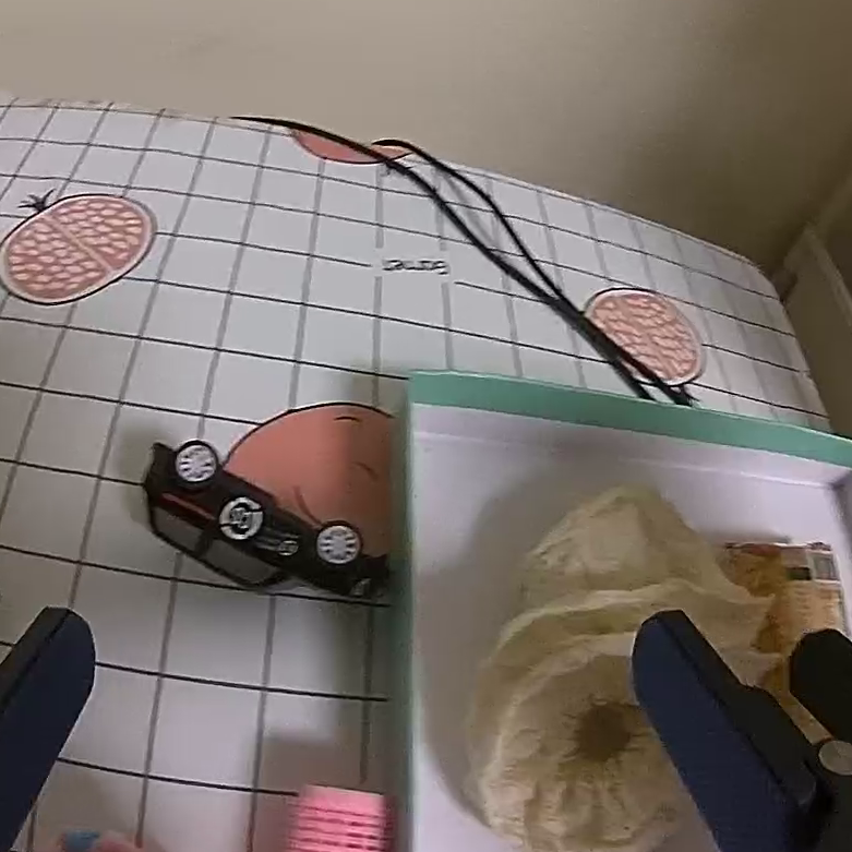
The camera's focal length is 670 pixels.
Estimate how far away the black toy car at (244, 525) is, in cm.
17.8
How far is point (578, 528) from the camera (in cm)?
18.8
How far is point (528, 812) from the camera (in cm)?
15.4
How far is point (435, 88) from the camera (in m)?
0.375
